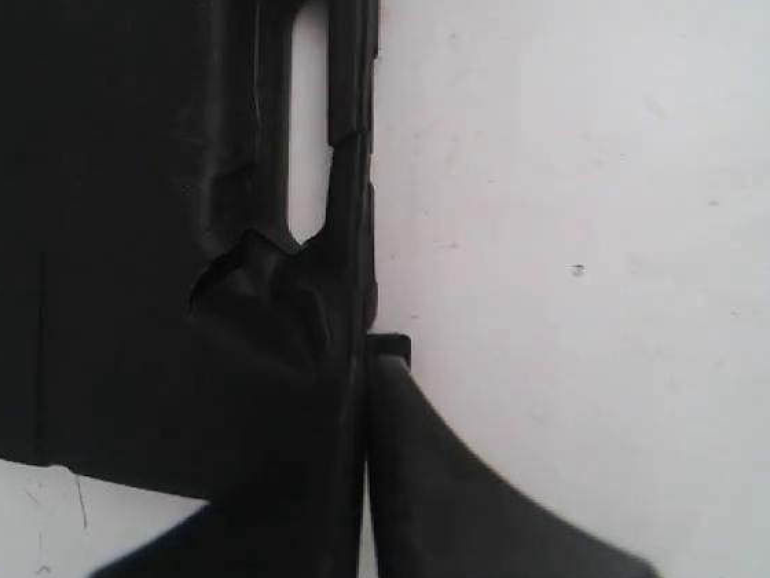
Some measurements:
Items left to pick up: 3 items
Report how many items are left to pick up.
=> There are 3 items left to pick up.
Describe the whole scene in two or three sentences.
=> A black object with a long rounded slot near its edge fills the left side of the view, and part of it looks creased or torn. It lies against a white surface with a few small dark marks. The dark jaws of a gripper reach up from the bottom edge and meet the object near its right side.
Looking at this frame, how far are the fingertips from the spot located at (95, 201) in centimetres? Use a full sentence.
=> The separation between the fingertips and the spot located at (95, 201) measures 16.7 cm.
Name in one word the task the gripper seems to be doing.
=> Grasping
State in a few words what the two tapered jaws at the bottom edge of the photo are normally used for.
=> Gripping and holding objects
